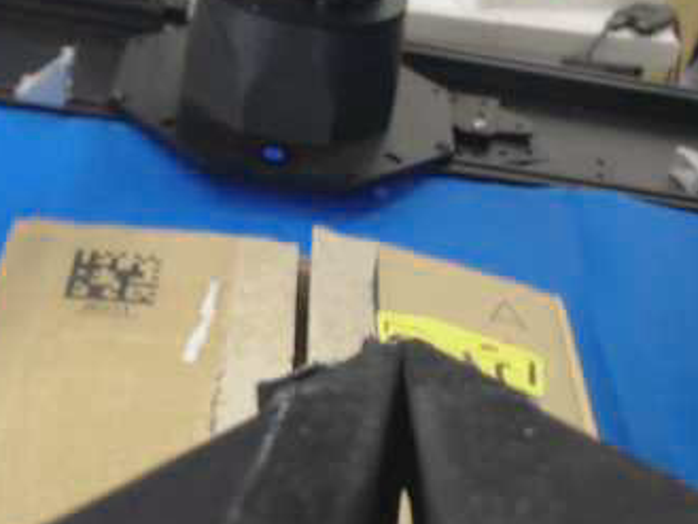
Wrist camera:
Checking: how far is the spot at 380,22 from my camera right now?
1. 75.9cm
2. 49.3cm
1.
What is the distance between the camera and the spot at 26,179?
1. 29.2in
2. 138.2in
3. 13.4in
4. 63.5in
1.
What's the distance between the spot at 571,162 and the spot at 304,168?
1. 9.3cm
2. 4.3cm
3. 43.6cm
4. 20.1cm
4.
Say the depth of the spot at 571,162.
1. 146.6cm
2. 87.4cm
2.
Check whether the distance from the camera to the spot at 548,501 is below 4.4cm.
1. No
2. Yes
1.
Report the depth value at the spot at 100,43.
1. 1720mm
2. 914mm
2.
